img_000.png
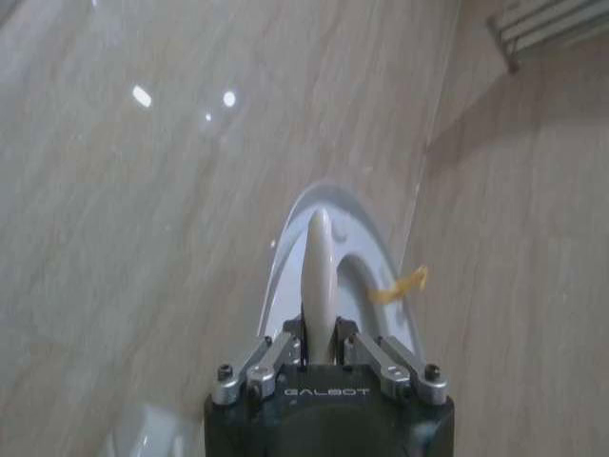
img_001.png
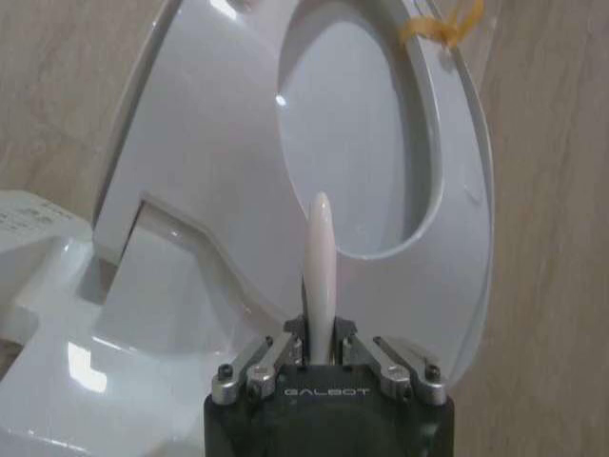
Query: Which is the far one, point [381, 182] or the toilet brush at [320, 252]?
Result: Point [381, 182]
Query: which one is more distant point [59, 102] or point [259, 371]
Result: Point [59, 102]
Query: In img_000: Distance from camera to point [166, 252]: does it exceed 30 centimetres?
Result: Yes
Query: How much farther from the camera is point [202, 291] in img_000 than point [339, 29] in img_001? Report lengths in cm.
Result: 24.7 centimetres
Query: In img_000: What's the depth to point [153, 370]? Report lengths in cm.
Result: 61.0 centimetres
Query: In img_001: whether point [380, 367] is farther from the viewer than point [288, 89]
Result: No
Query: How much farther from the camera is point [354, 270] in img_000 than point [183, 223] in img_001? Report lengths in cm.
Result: 31.2 centimetres
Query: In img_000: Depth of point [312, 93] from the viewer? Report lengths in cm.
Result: 89.1 centimetres
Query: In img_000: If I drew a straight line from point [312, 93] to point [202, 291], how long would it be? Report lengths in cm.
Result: 51.2 centimetres
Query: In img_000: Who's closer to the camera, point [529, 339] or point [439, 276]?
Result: Point [529, 339]
